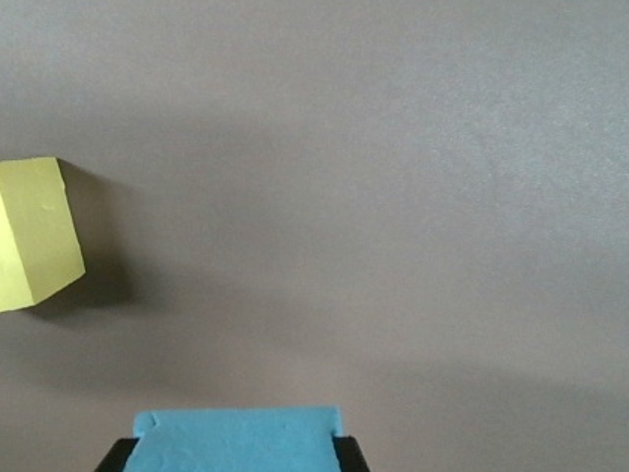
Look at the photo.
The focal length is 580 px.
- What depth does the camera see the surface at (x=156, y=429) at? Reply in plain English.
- The surface at (x=156, y=429) has a depth from the camera of 6.0 inches.
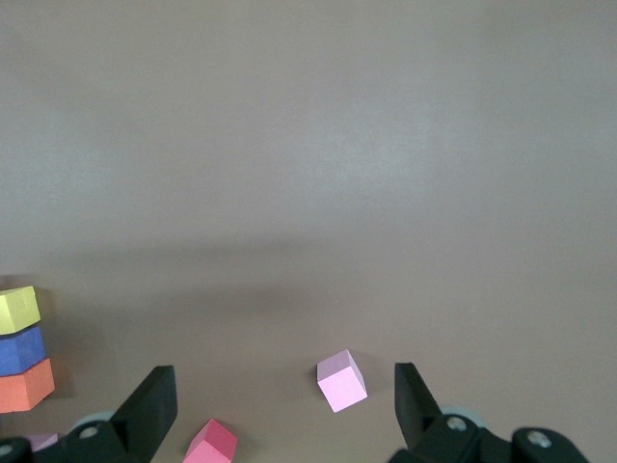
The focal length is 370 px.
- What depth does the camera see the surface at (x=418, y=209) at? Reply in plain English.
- The surface at (x=418, y=209) has a depth from the camera of 24.3 inches.
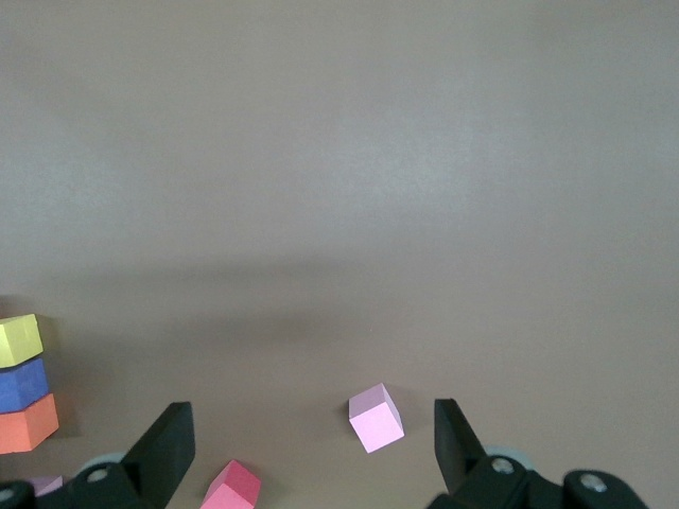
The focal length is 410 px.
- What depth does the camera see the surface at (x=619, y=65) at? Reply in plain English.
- The surface at (x=619, y=65) has a depth from the camera of 22.9 inches.
